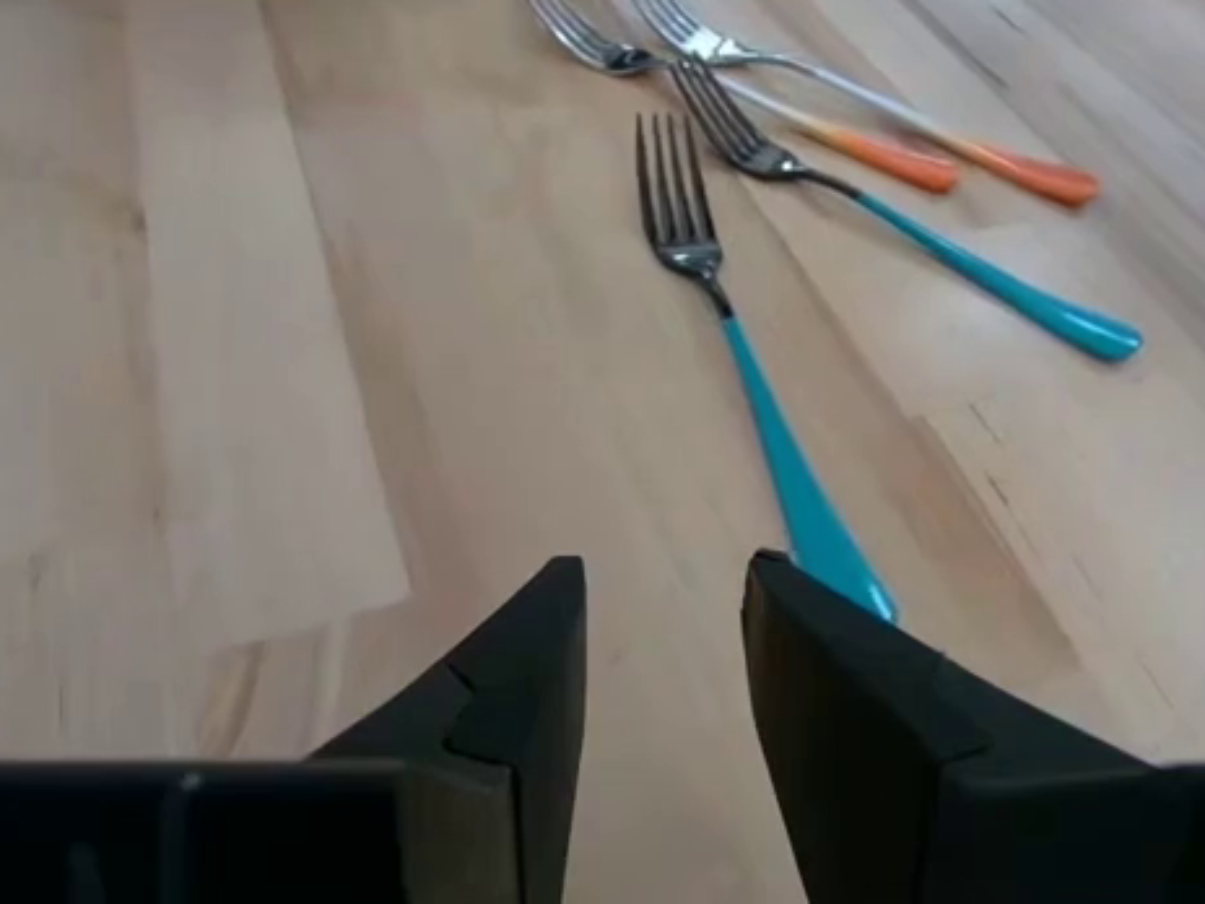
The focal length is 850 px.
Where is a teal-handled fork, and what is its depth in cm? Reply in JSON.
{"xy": [1105, 336], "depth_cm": 25.3}
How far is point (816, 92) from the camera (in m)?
0.328
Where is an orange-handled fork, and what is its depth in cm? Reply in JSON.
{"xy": [1058, 180], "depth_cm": 30.3}
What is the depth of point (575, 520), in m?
0.198
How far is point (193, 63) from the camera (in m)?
0.289
